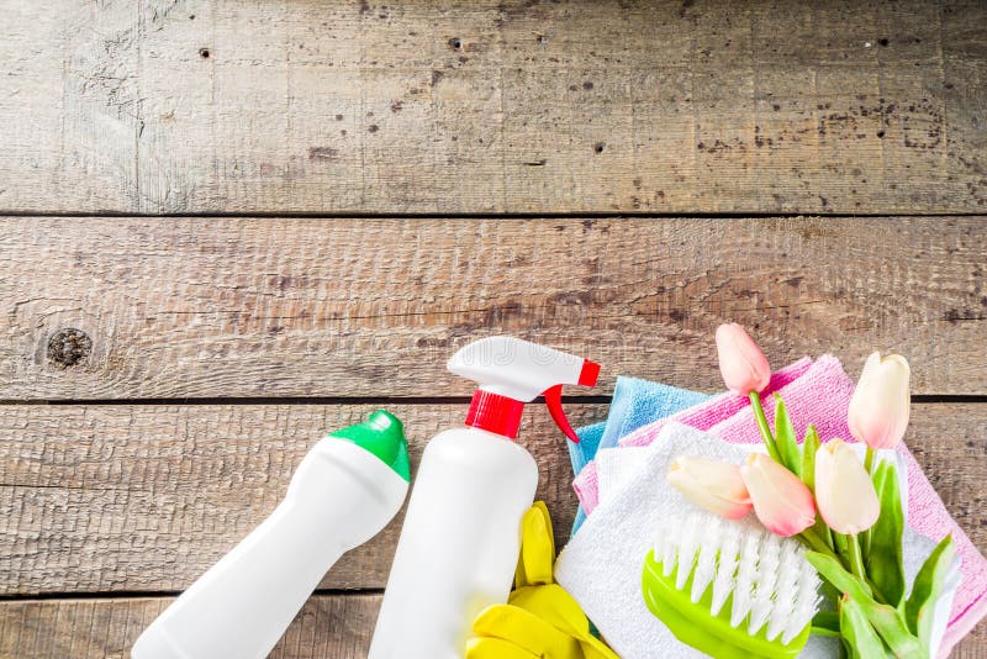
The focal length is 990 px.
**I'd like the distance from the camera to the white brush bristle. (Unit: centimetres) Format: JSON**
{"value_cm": 61.3}

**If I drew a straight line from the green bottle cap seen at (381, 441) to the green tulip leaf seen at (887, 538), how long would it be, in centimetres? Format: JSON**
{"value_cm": 34.1}

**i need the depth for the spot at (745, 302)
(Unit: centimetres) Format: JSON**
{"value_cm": 77.5}

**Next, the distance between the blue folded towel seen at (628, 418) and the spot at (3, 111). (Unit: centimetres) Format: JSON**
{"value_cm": 53.9}

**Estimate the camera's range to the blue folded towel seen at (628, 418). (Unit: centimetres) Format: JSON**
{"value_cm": 73.5}

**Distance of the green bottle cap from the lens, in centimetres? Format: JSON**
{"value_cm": 70.2}

